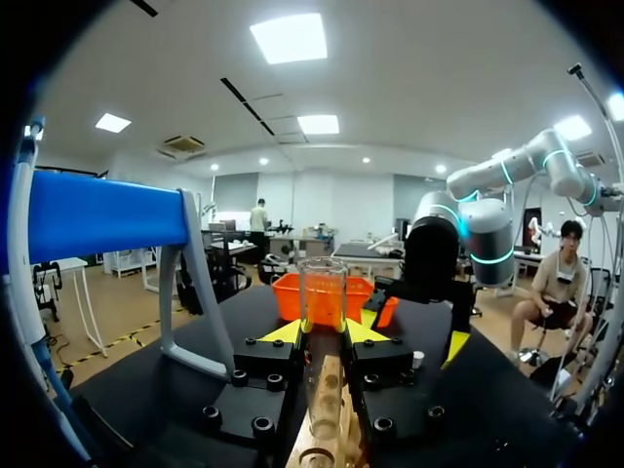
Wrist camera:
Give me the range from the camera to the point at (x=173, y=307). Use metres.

1.91 m.

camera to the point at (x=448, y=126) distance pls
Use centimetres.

236 cm.

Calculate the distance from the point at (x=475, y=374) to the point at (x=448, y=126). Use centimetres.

340 cm.

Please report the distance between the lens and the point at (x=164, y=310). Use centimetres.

24 cm.

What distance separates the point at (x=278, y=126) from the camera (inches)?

116 in.

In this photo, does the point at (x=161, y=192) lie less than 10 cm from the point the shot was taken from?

No.

